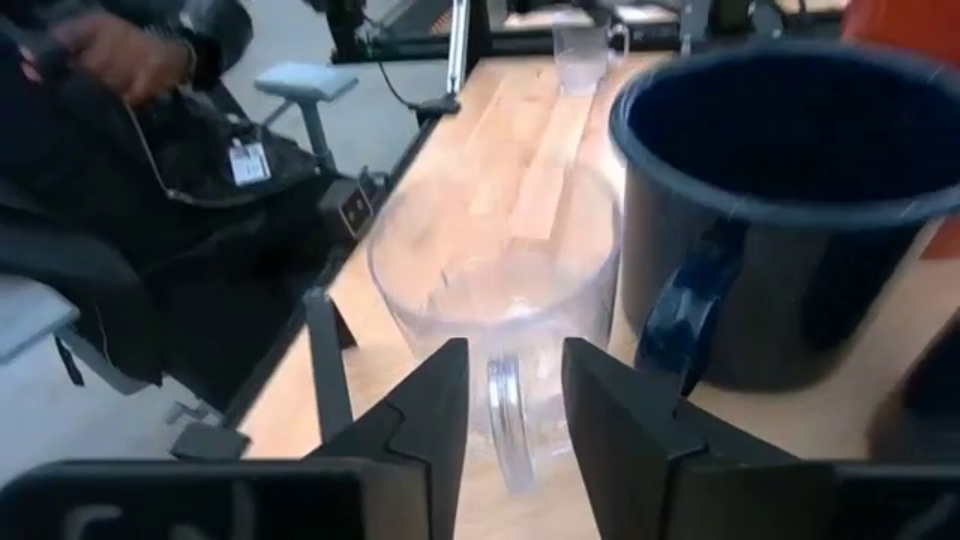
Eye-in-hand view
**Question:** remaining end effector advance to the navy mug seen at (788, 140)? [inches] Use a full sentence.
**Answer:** In the gripper's forward direction, the gap from the tips to the navy mug seen at (788, 140) measures 3.7in.

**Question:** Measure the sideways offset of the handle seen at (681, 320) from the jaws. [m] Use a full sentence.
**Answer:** For the fingers to line up with the handle seen at (681, 320), the hand should shift 0.043m right.

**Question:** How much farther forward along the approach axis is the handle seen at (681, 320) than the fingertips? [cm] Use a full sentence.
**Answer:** The approach-axis offset between the TCP and the handle seen at (681, 320) is 1.8cm.

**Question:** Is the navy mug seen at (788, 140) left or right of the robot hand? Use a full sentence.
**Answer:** To reach the navy mug seen at (788, 140), the hand has to go right.

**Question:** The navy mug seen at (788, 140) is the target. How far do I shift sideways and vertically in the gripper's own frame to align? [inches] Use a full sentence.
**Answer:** In the gripper frame, pointing the fingers straight at the navy mug seen at (788, 140) calls for a shift of 4.2in right and 1.5in up.

